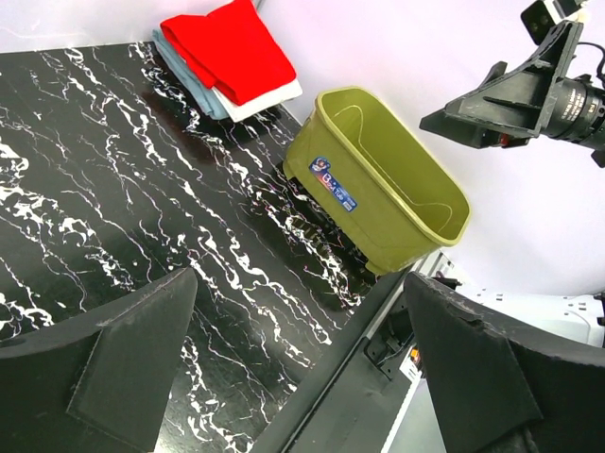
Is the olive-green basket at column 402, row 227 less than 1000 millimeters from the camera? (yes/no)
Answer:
Yes
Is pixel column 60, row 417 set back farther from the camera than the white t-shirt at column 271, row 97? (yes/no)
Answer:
No
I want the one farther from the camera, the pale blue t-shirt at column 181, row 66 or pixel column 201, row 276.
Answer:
Of the pale blue t-shirt at column 181, row 66 and pixel column 201, row 276, the one farther from the camera is the pale blue t-shirt at column 181, row 66.
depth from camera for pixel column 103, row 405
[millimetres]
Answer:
Pixel column 103, row 405 has a depth from the camera of 82 millimeters.
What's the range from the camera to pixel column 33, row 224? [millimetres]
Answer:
From the viewpoint of this photo, pixel column 33, row 224 is 475 millimeters away.
